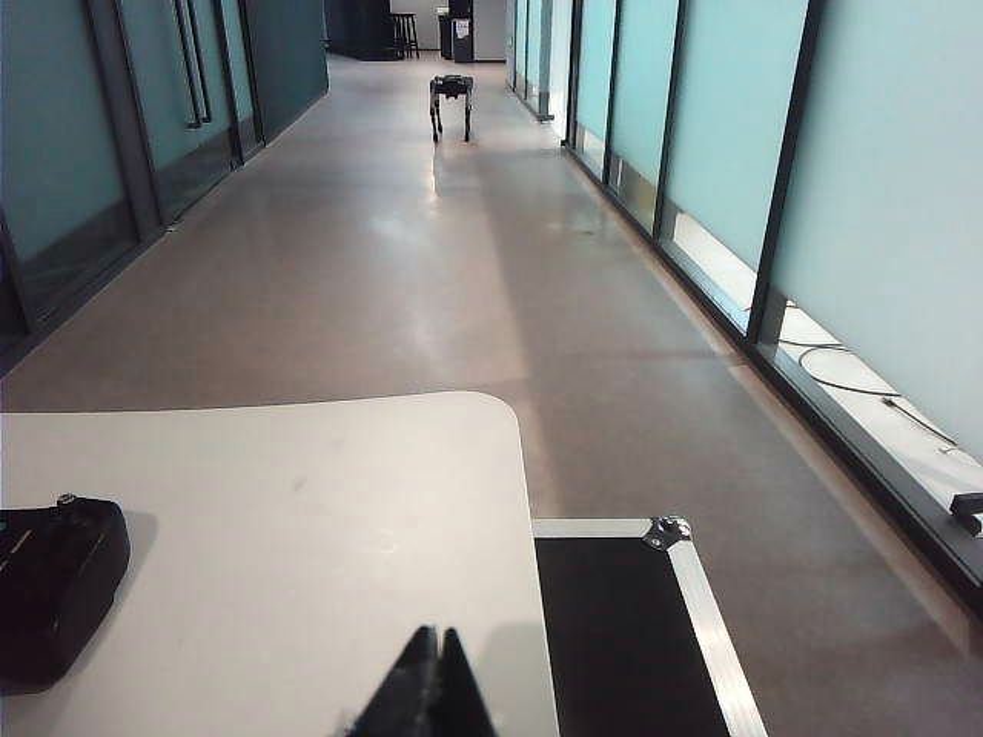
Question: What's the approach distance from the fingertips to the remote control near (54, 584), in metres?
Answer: Roughly 0.176 metres

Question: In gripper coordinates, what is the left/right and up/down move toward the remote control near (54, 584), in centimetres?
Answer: Left: 21.9 centimetres; down: 19.5 centimetres

